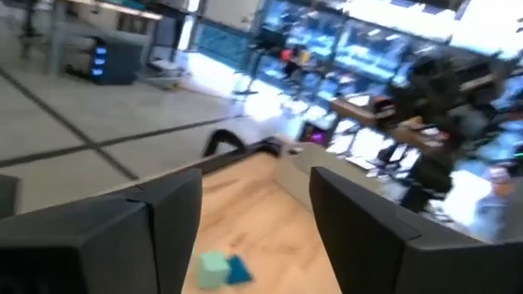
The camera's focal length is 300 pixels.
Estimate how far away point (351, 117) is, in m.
1.88
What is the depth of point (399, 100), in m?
0.48
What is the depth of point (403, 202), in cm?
64.8
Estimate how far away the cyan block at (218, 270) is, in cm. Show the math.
Real size ≈ 3.9 cm
Endpoints: (197, 270), (230, 270)
Size in the image = 230 − 197 = 33 px
Depth = focal length × real size / size in the image = 300 × 3.9 / 33 = 35.5 cm
